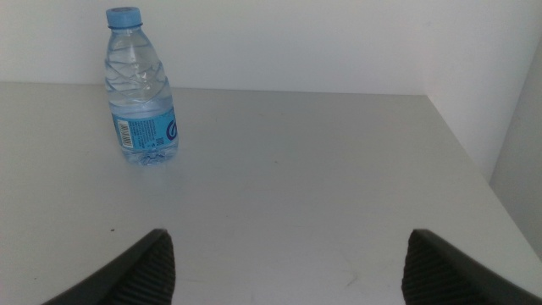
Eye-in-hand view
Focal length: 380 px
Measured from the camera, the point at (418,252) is 108mm away.
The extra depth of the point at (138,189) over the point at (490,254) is 78mm.
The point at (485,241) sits 331mm from the camera.
